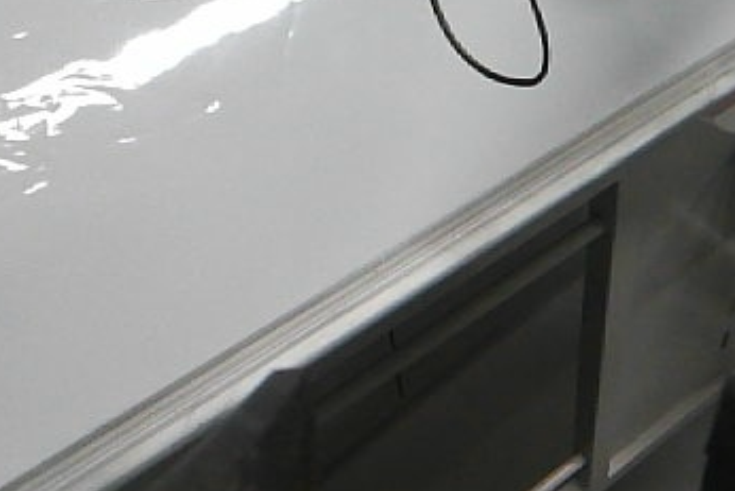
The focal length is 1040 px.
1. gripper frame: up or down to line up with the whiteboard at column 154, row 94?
down
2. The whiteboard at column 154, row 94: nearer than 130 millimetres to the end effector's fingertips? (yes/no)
no
